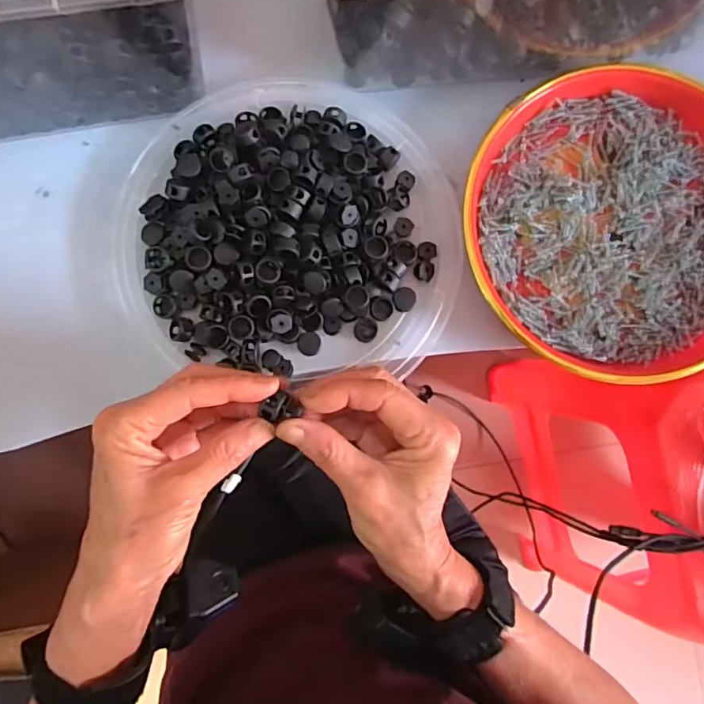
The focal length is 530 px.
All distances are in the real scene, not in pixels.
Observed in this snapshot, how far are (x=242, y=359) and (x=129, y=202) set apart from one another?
0.14 metres

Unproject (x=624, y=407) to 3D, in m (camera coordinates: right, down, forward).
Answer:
(0.350, 0.070, 0.683)

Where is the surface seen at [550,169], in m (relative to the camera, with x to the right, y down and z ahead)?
(0.145, -0.133, 0.383)

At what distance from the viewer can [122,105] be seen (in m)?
0.36

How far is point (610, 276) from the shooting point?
1.241 feet

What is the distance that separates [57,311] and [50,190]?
0.09 meters

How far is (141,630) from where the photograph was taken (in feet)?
0.93

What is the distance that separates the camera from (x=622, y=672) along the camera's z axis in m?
1.15

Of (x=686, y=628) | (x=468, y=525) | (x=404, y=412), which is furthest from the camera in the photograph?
(x=686, y=628)

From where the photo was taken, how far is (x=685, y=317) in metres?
0.38

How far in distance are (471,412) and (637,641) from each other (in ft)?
1.98

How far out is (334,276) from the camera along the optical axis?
36.8 centimetres

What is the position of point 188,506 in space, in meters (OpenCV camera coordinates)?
(-0.078, 0.073, 0.257)

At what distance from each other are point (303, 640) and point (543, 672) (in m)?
0.16

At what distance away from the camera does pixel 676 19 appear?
0.36m

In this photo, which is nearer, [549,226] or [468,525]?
[549,226]

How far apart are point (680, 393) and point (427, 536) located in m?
0.48

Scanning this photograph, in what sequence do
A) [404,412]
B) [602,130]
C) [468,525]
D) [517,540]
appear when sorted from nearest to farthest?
[404,412]
[602,130]
[468,525]
[517,540]

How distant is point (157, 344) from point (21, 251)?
119 mm

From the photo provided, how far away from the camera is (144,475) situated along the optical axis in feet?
0.83

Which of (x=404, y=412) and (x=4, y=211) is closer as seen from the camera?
(x=404, y=412)

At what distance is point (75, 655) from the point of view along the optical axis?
0.26 metres

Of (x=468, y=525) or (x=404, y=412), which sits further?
(x=468, y=525)
